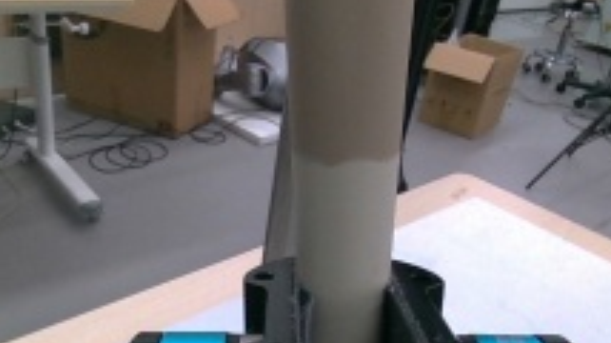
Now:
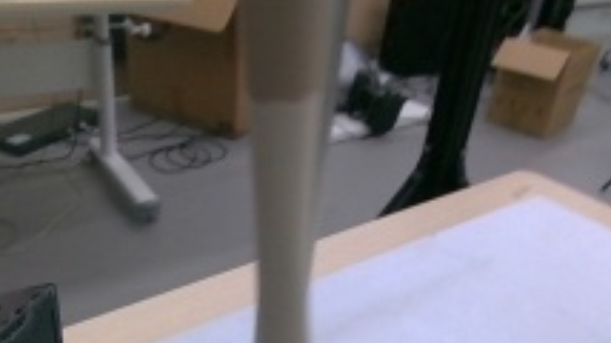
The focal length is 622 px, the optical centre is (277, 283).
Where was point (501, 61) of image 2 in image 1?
[432, 64]
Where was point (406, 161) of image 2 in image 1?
hidden
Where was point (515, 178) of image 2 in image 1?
[452, 181]
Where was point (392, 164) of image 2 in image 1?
hidden
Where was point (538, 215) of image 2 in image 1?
[476, 216]
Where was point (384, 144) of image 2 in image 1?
hidden
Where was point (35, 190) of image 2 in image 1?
out of view
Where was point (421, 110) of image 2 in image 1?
hidden
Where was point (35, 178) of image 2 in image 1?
out of view
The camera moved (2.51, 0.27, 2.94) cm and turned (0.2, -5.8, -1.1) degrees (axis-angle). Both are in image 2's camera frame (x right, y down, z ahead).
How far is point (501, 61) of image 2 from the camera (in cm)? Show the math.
Same point in image 1: (432, 64)
Lens distortion: small
Without the rotation = (432, 64) rotated by (-0.2, 5.8, 1.1) degrees = (505, 63)
Shift in x = 505 - 501 = 4 px, too small to triangulate
Depth by eye ≈ 270.0 cm
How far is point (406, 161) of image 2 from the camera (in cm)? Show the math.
Same point in image 1: hidden, so can't triangulate
Depth by eye ≈ 244.4 cm
